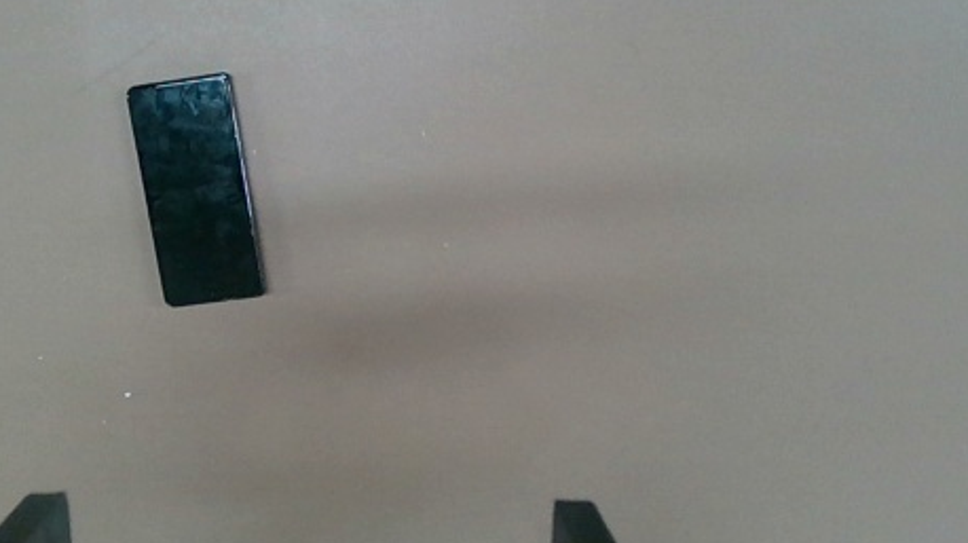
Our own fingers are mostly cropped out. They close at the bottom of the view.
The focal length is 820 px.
In the photo, the phone seen at (201, 212) is found to the left of the gripper.
For the jaws to point directly at the phone seen at (201, 212), the camera frame direction is up.
In the gripper's forward direction, the gap from the tips to the phone seen at (201, 212) measures 41.4 cm.
